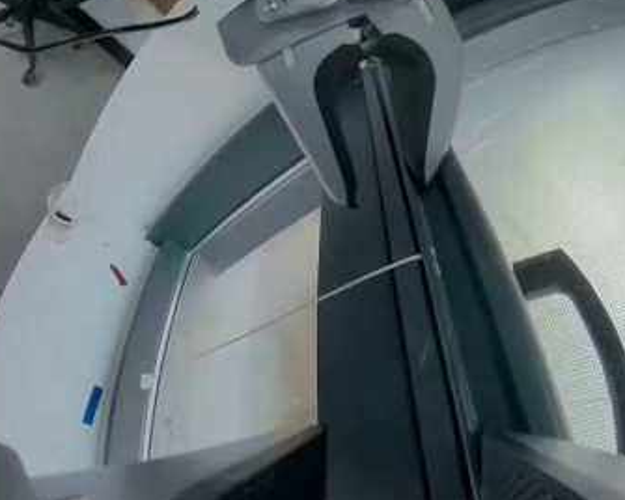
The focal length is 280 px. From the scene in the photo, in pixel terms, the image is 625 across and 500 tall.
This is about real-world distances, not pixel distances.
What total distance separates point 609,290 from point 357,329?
0.558ft

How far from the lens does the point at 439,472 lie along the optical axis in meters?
0.077

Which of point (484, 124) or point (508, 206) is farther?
point (484, 124)

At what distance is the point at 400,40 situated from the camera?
128 millimetres

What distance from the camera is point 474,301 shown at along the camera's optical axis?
0.096 metres

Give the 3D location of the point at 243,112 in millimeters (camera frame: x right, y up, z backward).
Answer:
(-146, 272, -566)

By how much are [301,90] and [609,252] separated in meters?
0.220

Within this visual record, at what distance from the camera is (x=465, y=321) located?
95mm

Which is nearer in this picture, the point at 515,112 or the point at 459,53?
the point at 459,53

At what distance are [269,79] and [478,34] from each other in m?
0.381

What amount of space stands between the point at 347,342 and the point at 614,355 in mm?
160

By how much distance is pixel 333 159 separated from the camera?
14.5 centimetres

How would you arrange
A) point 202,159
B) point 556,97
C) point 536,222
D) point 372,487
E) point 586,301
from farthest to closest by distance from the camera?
point 202,159
point 556,97
point 536,222
point 586,301
point 372,487

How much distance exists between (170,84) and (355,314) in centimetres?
62.8

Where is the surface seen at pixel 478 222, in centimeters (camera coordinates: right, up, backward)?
(7.1, 1.4, -10.8)

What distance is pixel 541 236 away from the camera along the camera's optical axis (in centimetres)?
16.8

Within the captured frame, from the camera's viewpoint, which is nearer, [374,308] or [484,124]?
[374,308]

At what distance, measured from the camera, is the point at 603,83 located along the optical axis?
18.7 cm

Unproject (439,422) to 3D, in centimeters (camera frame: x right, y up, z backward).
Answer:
(4.4, -6.4, -8.4)

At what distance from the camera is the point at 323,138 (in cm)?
14.1

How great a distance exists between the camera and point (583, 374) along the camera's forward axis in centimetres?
10.6

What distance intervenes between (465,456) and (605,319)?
135mm

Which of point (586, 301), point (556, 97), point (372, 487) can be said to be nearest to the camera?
point (372, 487)
